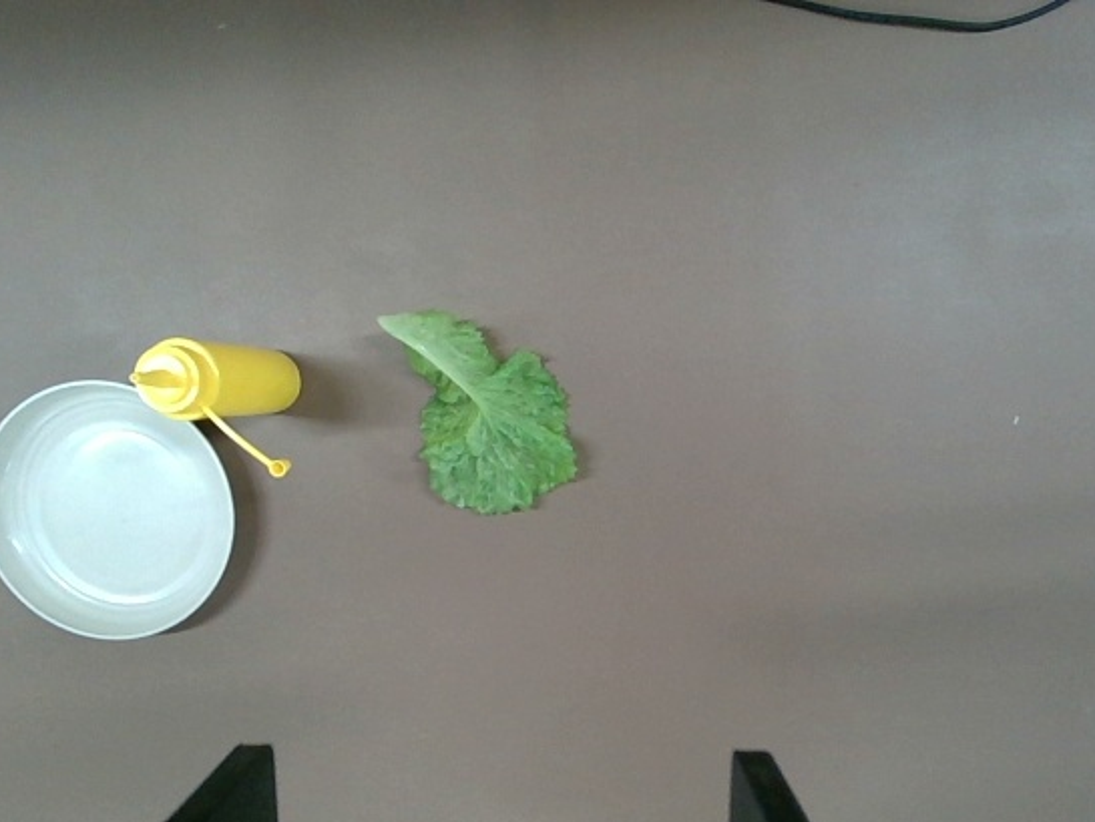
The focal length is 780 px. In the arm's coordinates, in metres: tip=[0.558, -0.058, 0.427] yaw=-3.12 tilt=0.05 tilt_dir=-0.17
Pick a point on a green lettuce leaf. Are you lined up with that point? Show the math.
Green lettuce leaf: at (497, 433)
Spot straight below the gripper: (571, 504)
Gap right in the picture ~ -0.053 m
Gap up in the picture ~ 0.055 m
Picture right, in the arm's axes = (cos(yaw), sin(yaw)) = (cos(-3.12), sin(-3.12)) = (-1.000, -0.022)
Picture up, in the arm's axes = (-sin(yaw), cos(yaw)) = (0.022, -1.000)
Move = gap right * picture right + gap up * picture up = -0.053 * (-1.000, -0.022) + 0.055 * (0.022, -1.000) = (0.054, -0.054) m
Goal = tip + move = (0.558, -0.058) + (0.054, -0.054) = (0.612, -0.112) m
Length of the move = sqrt(0.054**2 + (-0.054)**2) = 0.076 m
Lined up (within 0.02 m)? 0.076 >= 0.02, so no
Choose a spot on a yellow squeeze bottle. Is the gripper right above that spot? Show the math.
Yellow squeeze bottle: at (187, 380)
Spot straight below the gripper: (571, 504)
Gap right in the picture ~ -0.212 m
Gap up in the picture ~ 0.092 m
Picture right, in the arm's axes = (cos(yaw), sin(yaw)) = (cos(-3.12), sin(-3.12)) = (-1.000, -0.022)
Picture up, in the arm's axes = (-sin(yaw), cos(yaw)) = (0.022, -1.000)
Move = gap right * picture right + gap up * picture up = -0.212 * (-1.000, -0.022) + 0.092 * (0.022, -1.000) = (0.214, -0.087) m
Goal = tip + move = (0.558, -0.058) + (0.214, -0.087) = (0.772, -0.145) m
Length of the move = sqrt(0.214**2 + (-0.087)**2) = 0.231 m
Lined up (within 0.02 m)? 0.231 >= 0.02, so no
